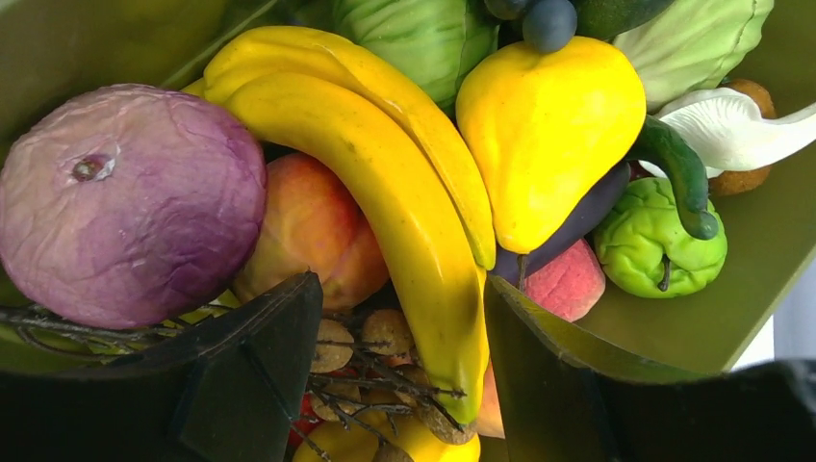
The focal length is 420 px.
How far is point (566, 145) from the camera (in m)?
0.156
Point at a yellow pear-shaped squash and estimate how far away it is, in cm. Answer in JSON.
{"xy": [548, 125], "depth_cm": 15.3}
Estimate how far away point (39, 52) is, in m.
0.105
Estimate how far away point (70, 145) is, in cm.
11.0
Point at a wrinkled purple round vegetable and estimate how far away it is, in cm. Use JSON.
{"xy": [125, 203], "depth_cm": 10.8}
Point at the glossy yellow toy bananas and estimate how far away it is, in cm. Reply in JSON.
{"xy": [385, 183], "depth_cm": 13.5}
